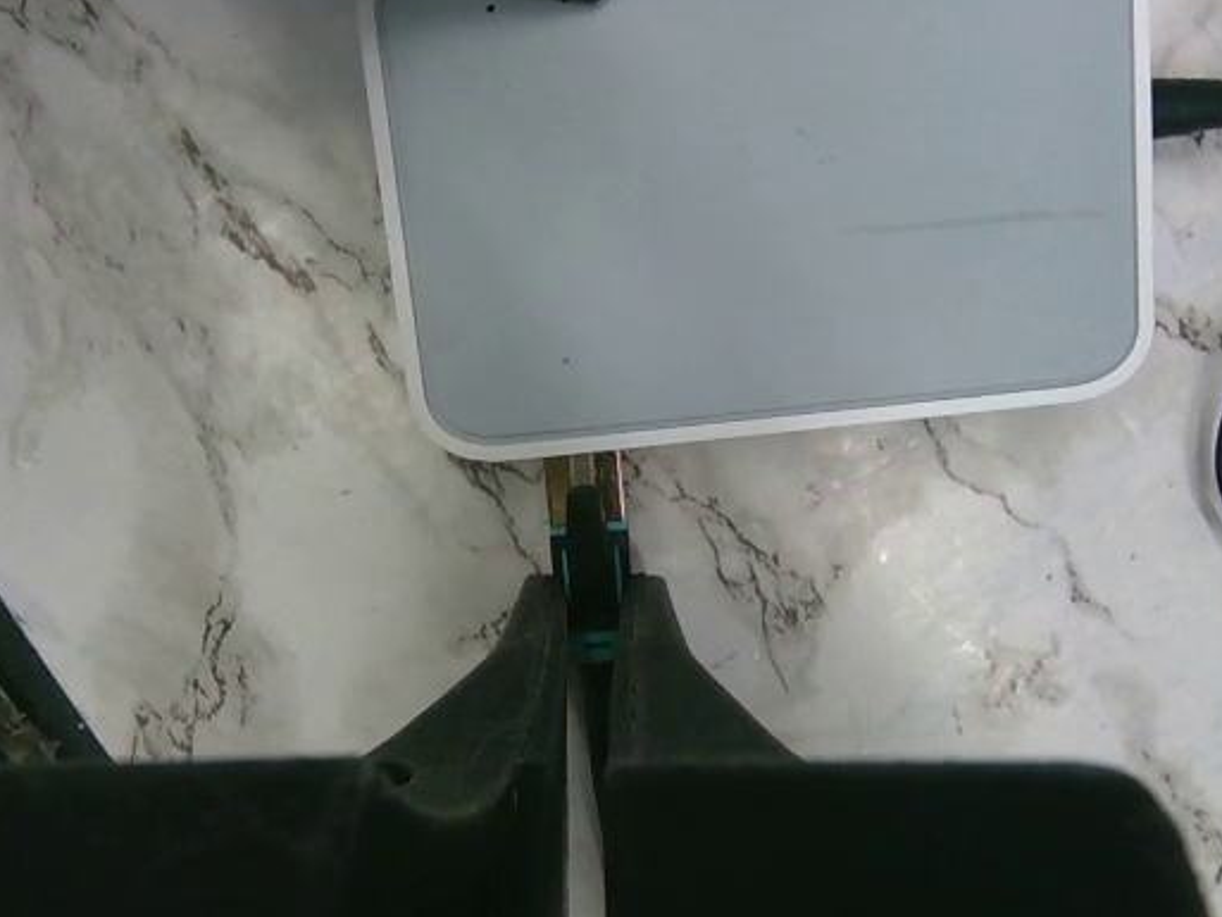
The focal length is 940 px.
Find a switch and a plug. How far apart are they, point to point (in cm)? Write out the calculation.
Switch: at (758, 160), depth: about 12.2 cm
Plug: at (591, 541), depth: about 13.6 cm
Gap across the image: about 5.5 cm
Depth gap = 13.6 - 12.2 = 1.4 cm
Distance = sqrt(gap across the image^2 + depth gap^2) = sqrt(5.5^2 + 1.4^2) = 5.7 cm
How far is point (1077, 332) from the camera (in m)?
0.126
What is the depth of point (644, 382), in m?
0.127
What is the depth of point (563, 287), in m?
0.125
